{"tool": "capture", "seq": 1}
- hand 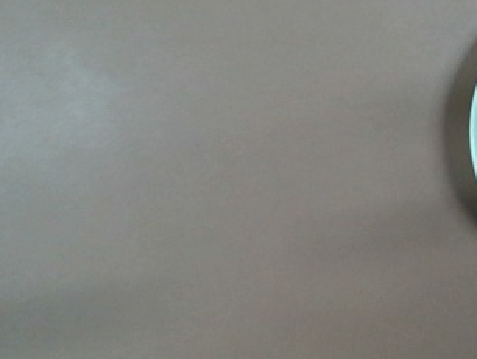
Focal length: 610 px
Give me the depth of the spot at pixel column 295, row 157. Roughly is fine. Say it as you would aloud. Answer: forty-three centimetres
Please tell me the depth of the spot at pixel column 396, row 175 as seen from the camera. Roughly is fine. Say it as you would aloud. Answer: forty-three centimetres
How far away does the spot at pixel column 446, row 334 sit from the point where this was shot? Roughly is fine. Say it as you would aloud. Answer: forty-four centimetres
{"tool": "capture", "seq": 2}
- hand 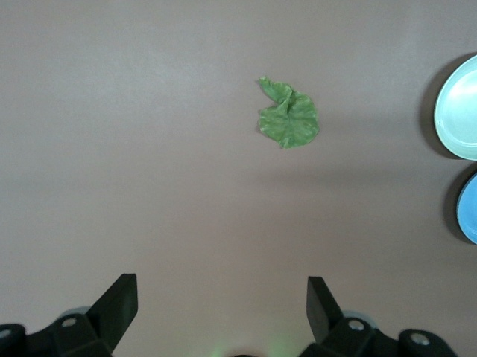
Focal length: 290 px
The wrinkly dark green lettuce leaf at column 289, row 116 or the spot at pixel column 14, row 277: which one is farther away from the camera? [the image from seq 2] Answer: the spot at pixel column 14, row 277
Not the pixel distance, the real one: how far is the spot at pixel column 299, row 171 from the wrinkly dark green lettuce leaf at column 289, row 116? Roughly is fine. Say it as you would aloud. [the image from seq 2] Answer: eleven centimetres
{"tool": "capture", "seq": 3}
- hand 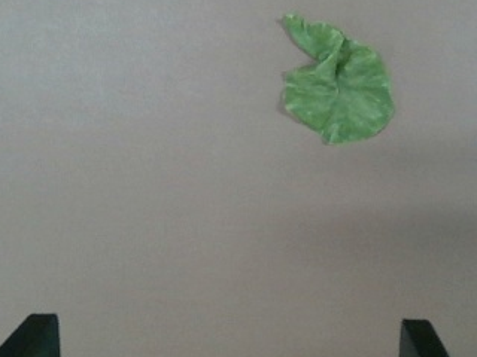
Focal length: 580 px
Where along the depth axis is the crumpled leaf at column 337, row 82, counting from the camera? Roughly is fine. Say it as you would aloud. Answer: fifty-eight centimetres
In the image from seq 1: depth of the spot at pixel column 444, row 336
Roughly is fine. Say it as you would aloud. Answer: forty-four centimetres
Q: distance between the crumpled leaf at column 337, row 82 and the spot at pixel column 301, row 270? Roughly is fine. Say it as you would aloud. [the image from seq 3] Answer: twenty centimetres
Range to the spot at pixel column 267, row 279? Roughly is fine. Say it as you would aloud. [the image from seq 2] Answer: sixty-five centimetres
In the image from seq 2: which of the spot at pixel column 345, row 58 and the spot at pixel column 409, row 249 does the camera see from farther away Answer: the spot at pixel column 409, row 249
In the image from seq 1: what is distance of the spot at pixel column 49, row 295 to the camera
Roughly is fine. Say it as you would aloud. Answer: forty-five centimetres
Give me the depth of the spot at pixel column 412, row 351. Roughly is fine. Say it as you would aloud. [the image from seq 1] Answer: forty-four centimetres
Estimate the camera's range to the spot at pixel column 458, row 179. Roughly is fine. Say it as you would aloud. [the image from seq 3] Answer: sixty centimetres
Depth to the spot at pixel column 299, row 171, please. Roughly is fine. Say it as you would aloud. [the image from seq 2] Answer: fifty-nine centimetres
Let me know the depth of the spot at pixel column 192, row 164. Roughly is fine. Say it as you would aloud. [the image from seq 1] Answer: forty-three centimetres
